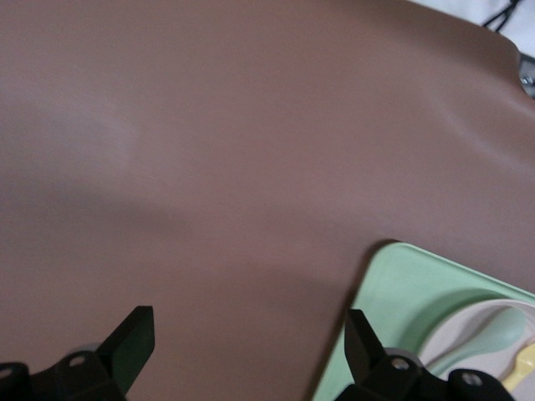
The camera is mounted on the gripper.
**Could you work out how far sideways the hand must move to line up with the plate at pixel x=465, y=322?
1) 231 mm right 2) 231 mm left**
1) 231 mm right

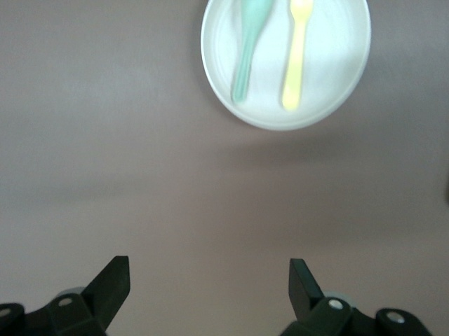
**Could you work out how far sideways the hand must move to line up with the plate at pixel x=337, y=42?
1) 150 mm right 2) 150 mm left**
1) 150 mm right

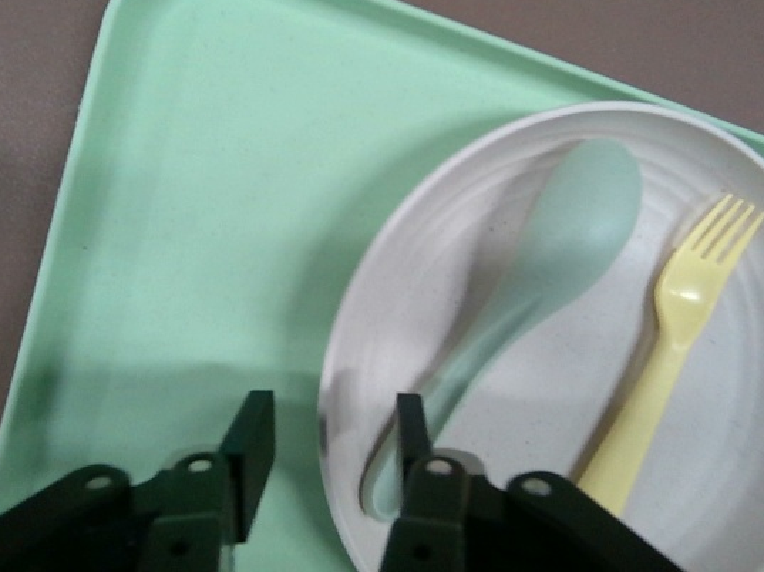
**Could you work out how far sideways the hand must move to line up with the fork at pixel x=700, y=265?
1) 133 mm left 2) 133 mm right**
2) 133 mm right

